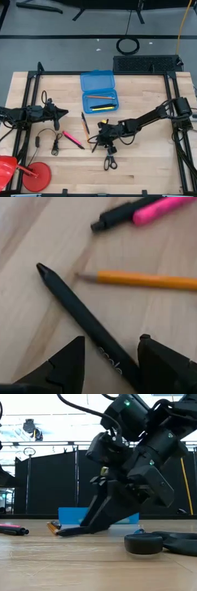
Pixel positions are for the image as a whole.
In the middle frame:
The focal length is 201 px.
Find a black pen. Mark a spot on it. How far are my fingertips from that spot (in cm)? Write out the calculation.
Where the fingertips would meet: pixel (110, 343), depth: about 10.9 cm
Black pen: pixel (78, 317), depth: about 11.4 cm
Ahead = object depth - fingertip depth = 11.4 - 10.9 = 0.5 cm
Right of the fingertips: about -1.8 cm
Down from the fingertips: about -1.4 cm
Total distance = sqrt(ahead^2 + right^2 + down^2) = sqrt(0.5^2 + (-1.8)^2 + (-1.4)^2) = 2.3 cm
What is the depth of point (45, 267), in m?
0.123
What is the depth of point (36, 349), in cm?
11.0
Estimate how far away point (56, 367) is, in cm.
6.9
